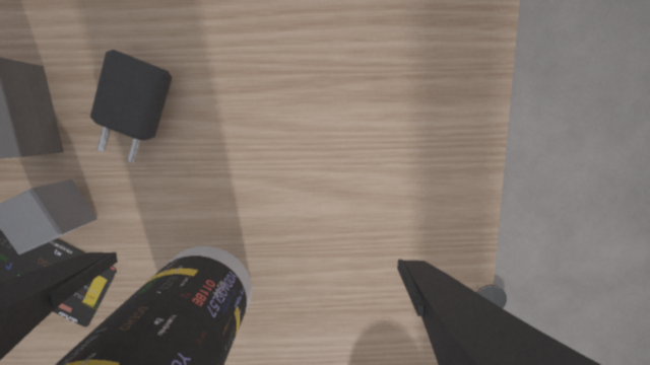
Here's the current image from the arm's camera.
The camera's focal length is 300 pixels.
> 53 millimeters forward along the gripper axis — would that still leave it short of the plug at (x=129, y=99)?
Yes.
> How far the fingers are from the coin at (x=494, y=294) (mm)?
The gap between the jaw tips and the coin at (x=494, y=294) is about 182 millimeters.
> How far does the block at (x=26, y=112) sit to either side of the jaws (mm)?
The lateral move that lines the hand up with the block at (x=26, y=112) is 144 millimeters to the left.
> Robot, is the block at (x=44, y=214) under 70 millimeters from your finger tips?
No.
> Would a 30 millimeters advance of the TCP along its approach vector fall short of the block at (x=26, y=112)?
Yes.
> How far would my fingertips travel in a straight line to get to the point at (x=39, y=124) (mm)?
From the fingertips, the distance to the point at (x=39, y=124) comes to 168 millimeters.
